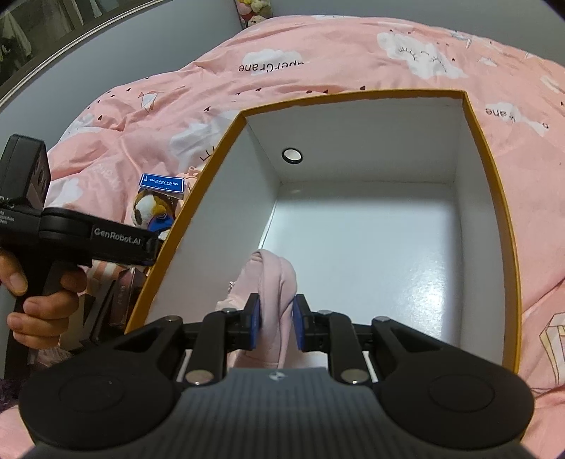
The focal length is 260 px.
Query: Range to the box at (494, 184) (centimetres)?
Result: Around 11.2 centimetres.
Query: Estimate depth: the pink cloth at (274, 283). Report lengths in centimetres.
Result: Around 13.5 centimetres.
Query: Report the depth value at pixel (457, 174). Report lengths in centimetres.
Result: Around 21.4 centimetres.
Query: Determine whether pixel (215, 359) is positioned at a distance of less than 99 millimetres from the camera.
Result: Yes.
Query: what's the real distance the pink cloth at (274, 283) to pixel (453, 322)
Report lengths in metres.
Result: Around 0.156 metres.
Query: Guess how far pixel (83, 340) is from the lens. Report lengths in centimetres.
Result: Around 17.8 centimetres.
